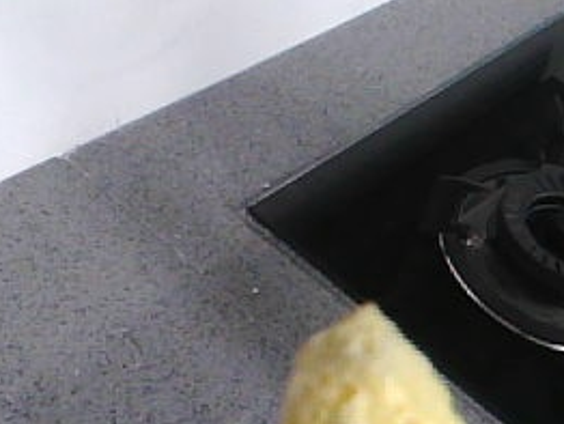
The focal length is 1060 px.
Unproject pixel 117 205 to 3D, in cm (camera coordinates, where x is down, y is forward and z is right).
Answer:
(-0.4, 68.0, -10.1)

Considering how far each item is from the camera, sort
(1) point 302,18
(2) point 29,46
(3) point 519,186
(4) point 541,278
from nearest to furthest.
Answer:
(2) point 29,46 → (4) point 541,278 → (3) point 519,186 → (1) point 302,18

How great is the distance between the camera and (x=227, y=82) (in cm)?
79.2

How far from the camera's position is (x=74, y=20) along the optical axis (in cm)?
63.3

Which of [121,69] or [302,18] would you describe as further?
[302,18]

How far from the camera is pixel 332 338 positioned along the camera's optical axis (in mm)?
109

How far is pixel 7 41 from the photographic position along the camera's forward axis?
0.604 metres

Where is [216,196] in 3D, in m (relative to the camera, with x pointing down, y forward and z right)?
(-0.010, 0.705, -0.042)

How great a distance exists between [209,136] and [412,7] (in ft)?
0.881

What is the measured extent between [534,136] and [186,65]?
0.911ft

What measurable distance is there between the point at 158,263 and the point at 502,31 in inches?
16.78

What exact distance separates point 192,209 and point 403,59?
0.262 meters

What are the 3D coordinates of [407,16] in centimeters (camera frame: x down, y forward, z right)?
(-16.8, 90.9, 10.8)

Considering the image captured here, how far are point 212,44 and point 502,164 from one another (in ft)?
0.731

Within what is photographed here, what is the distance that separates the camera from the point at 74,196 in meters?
0.677

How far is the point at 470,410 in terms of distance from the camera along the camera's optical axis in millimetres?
621

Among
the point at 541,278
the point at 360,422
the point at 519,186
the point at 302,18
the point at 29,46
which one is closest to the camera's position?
the point at 360,422

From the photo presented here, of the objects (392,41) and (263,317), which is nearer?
(263,317)

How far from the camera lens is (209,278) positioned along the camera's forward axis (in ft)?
2.143

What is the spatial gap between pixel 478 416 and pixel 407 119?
267 mm

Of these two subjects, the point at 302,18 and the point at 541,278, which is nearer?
the point at 541,278

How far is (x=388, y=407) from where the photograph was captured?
3.95 inches

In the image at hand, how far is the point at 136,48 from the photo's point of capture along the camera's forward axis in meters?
0.693
